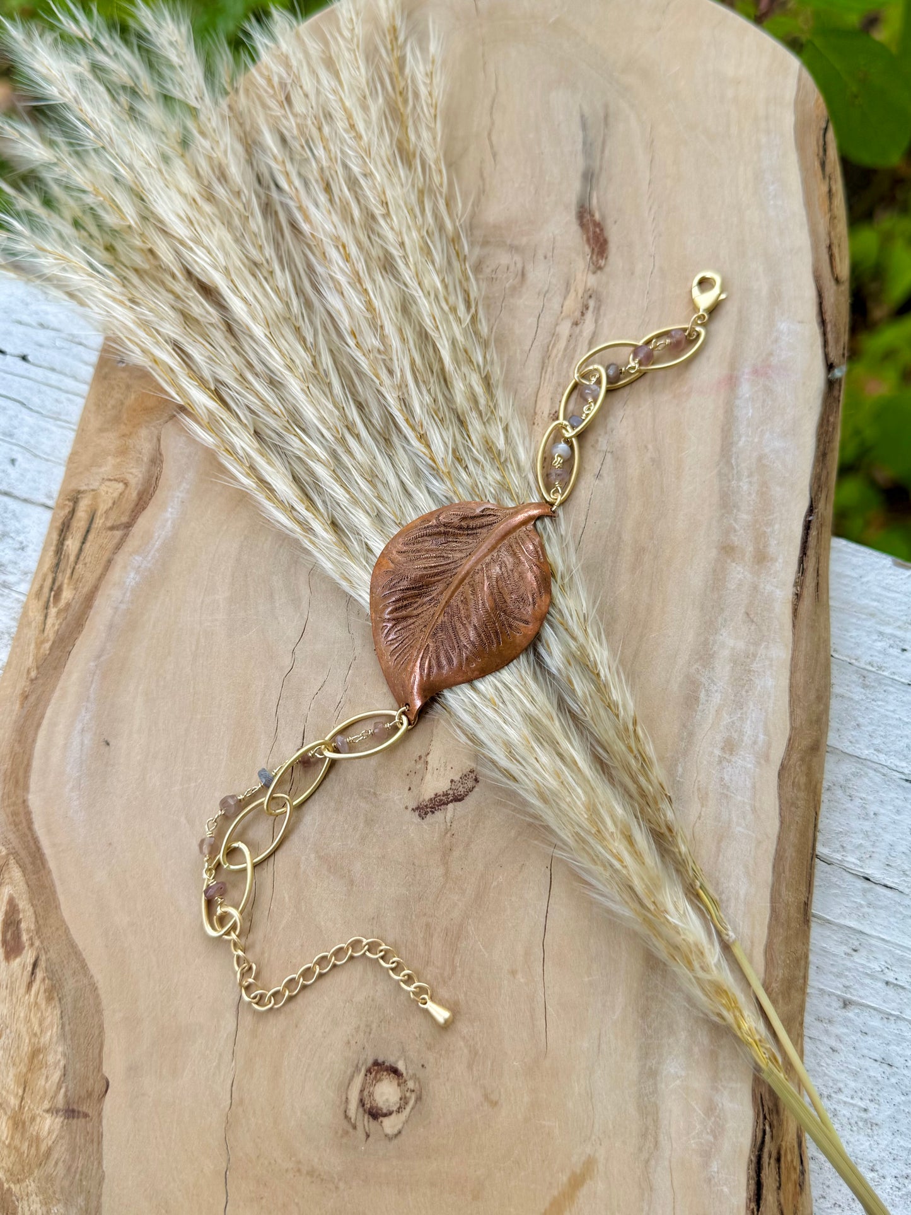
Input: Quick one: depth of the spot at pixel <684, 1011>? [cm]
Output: 19.4 cm
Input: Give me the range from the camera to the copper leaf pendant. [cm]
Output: 20.6 cm
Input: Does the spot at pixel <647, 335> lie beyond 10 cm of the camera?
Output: Yep
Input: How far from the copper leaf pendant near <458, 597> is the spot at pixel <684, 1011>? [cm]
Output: 8.6 cm
